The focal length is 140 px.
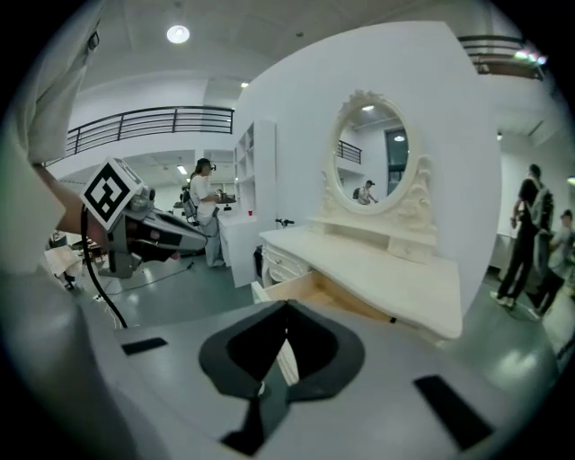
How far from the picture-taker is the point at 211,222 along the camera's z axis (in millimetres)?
1692

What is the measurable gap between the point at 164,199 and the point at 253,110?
375.2 centimetres

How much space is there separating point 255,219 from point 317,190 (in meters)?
0.803

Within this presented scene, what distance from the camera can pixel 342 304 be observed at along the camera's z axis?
1.376ft

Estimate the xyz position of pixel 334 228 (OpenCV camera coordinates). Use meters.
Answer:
(0.288, -0.021, 0.831)

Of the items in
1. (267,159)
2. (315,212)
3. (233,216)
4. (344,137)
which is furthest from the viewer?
(233,216)

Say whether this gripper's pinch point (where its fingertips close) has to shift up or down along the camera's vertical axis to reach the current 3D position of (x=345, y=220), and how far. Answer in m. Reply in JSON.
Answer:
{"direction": "up", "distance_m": 0.118}

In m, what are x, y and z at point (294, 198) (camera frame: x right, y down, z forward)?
(0.046, -0.305, 1.196)

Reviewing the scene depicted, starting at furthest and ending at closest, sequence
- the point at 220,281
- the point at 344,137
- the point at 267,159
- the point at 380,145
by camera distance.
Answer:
the point at 220,281, the point at 267,159, the point at 344,137, the point at 380,145

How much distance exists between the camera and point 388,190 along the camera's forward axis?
1.874ft

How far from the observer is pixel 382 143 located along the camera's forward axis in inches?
21.51

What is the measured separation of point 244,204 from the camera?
1901mm

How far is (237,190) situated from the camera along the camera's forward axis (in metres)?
2.067

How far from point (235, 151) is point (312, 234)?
1.883 meters

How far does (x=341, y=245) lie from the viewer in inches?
24.13

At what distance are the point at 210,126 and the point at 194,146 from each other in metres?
0.707

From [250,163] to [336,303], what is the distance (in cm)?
159.8

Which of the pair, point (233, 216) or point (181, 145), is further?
point (181, 145)

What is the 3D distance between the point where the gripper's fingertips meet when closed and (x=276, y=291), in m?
0.349

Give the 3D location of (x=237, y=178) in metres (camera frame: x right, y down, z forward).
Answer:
(-0.758, -0.790, 1.845)

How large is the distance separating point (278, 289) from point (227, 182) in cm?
435.4

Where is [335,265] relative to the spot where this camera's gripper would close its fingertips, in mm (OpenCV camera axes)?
(160, 58, 321)

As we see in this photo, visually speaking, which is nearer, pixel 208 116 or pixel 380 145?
pixel 380 145

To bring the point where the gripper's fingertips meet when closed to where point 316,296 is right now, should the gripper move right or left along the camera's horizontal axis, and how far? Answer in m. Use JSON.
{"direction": "right", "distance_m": 0.110}

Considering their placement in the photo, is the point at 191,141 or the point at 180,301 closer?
the point at 180,301

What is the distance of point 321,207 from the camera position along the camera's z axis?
912 millimetres

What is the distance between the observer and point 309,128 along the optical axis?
90.2cm
